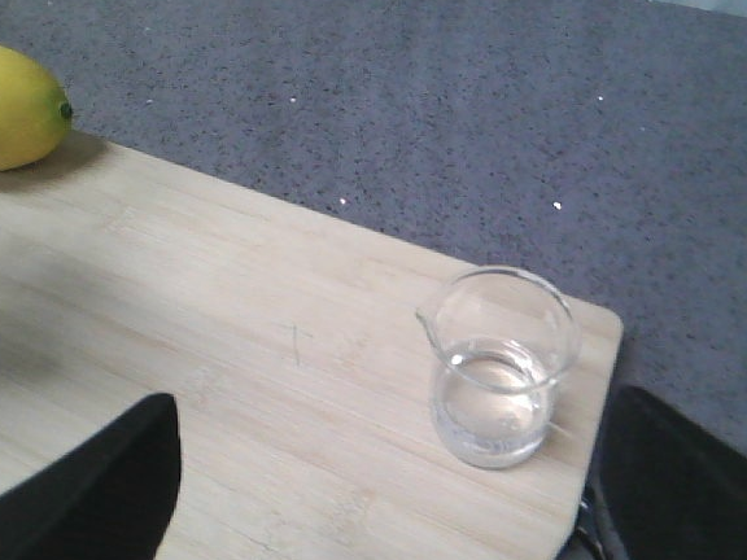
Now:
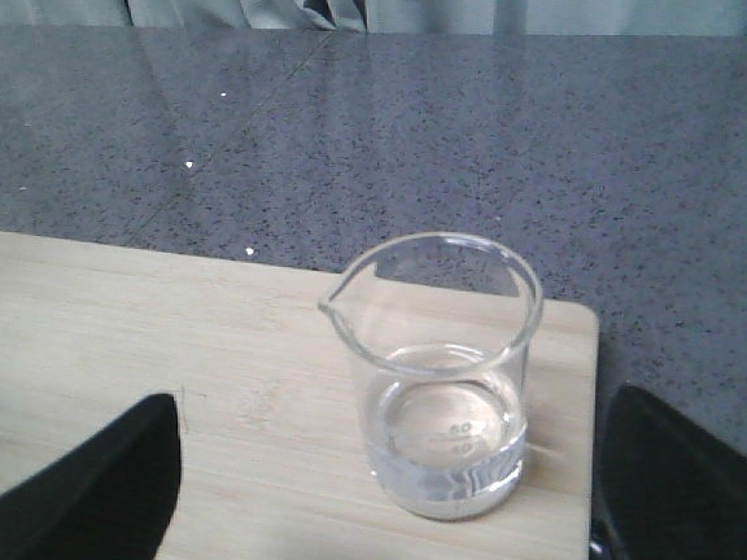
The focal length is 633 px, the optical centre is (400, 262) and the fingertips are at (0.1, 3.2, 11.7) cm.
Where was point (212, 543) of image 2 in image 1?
[315, 451]
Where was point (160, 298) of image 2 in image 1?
[274, 242]
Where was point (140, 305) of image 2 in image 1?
[259, 246]
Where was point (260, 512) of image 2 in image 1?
[349, 435]
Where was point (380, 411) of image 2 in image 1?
[444, 382]
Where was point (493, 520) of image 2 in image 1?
[513, 474]
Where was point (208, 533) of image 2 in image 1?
[312, 443]
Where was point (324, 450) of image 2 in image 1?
[398, 397]
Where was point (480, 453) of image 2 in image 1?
[513, 432]
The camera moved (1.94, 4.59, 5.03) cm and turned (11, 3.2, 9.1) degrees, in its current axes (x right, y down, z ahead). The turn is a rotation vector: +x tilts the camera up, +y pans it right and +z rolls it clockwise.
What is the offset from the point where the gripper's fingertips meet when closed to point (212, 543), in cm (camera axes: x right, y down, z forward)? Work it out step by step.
In image 1: (315, 451)
Lens distortion: small
Corrected for the turn = (315, 451) rotated by (-11, -3.2, -9.1) degrees = (314, 611)
Parallax in x = 314 - 212 = 102 px
Pixels from centre = 314 - 400 = -86 px
Depth = (focal length * move right - pixels from centre * move ahead) / parallax = (633 * 1.94 - (-86) * 5.03) / 102 = (1228.02 - (-432.58)) / 102 = 1660.6 / 102 = 16.3 cm
Right of the camera = (x - centre x) * depth / focal length = (212 - 400) * 16.3 / 633 = -4.8 cm
Down from the camera = (y - centre y) * depth / focal length = (543 - 262) * 16.3 / 633 = 7.2 cm
Offset = (right, down, depth) - fingertips = (-4.8, 7.2, 16.3) - (0.1, 3.2, 11.7) = (-4.9, 4.0, 4.6) cm
If I closed now, would that point be between the fingertips? no
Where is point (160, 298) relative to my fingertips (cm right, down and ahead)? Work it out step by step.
In image 1: (274, 242)
Lens distortion: small
Corrected for the turn = (274, 242) rotated by (-11, -3.2, -9.1) degrees = (243, 388)
Parallax in y = 388 - 298 = 90 px
Pixels from centre = 388 - 262 = 126 px
Depth = (focal length * move down - pixels from centre * move ahead) / parallax = (633 * 4.59 - 126 * 5.03) / 90 = (2905.47 - 633.78) / 90 = 2271.69 / 90 = 25.2 cm
Right of the camera = (x - centre x) * depth / focal length = (160 - 400) * 25.2 / 633 = -9.6 cm
Down from the camera = (y - centre y) * depth / focal length = (298 - 262) * 25.2 / 633 = 1.4 cm
Offset = (right, down, depth) - fingertips = (-9.6, 1.4, 25.2) - (0.1, 3.2, 11.7) = (-9.7, -1.8, 13.5) cm
If I closed now, would that point be between the fingertips? no
